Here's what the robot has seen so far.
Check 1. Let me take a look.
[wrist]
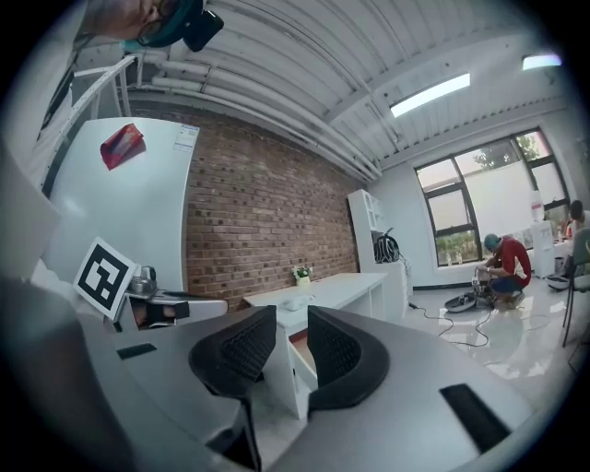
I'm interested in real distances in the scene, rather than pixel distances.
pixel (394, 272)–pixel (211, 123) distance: 2.72 metres.
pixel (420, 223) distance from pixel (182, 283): 3.40 metres.
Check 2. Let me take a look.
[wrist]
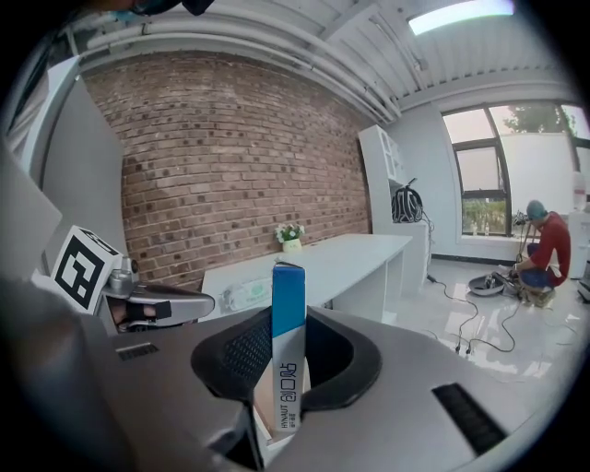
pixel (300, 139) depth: 1.01 metres.
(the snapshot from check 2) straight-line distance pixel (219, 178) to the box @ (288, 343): 0.87 metres.
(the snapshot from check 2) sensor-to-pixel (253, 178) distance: 0.83 metres.
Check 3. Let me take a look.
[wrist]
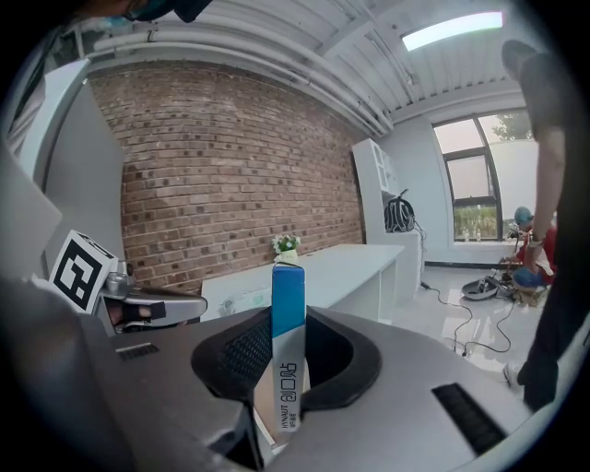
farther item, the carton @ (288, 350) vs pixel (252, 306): Pixel (252, 306).
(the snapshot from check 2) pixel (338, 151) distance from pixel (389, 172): 0.63 metres.
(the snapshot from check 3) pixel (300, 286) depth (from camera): 0.09 metres.
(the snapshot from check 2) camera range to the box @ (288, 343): 0.09 metres.
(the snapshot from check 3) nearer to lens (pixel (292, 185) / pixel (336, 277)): Pixel (336, 277).
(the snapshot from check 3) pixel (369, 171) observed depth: 1.44 metres.
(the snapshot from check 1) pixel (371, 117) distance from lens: 1.61 metres.
